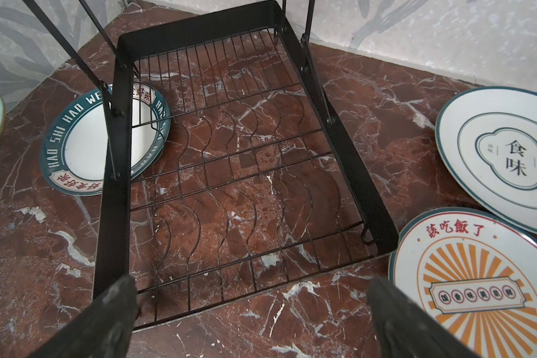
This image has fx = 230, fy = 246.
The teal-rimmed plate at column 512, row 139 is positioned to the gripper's right.
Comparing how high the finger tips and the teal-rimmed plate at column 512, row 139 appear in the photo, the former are lower.
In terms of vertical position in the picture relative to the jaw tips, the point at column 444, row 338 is further down.
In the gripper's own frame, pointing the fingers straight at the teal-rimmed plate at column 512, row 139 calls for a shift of 355 millimetres to the right and 38 millimetres down.
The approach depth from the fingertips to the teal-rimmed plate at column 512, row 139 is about 232 millimetres.
